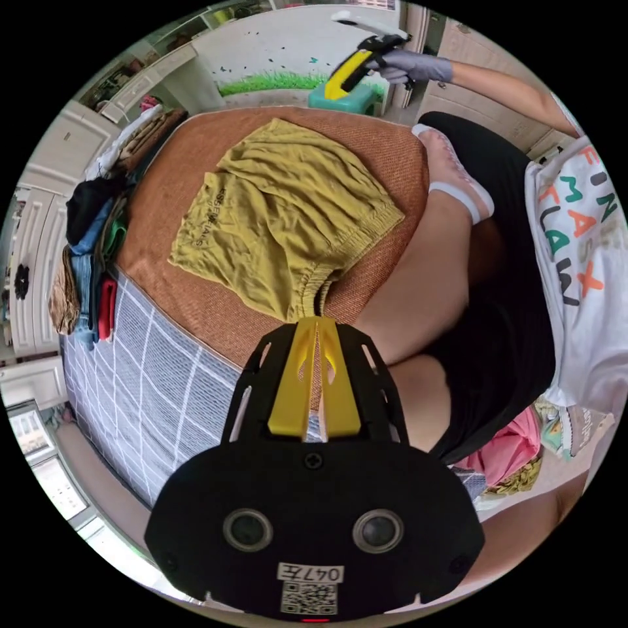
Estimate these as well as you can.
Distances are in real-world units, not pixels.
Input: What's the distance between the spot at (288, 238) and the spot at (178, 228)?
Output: 495 millimetres.
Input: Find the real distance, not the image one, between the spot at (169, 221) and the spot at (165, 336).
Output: 494 millimetres.
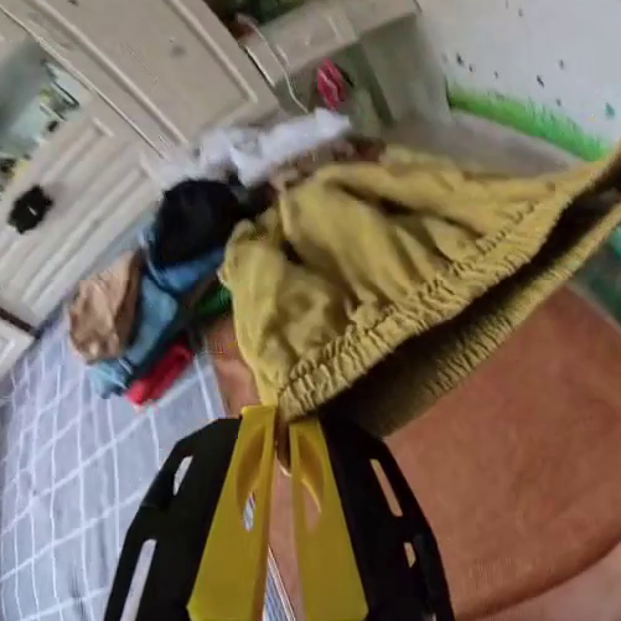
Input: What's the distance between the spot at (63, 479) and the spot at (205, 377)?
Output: 949 millimetres.
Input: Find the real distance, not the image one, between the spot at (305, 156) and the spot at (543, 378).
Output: 1118 millimetres.
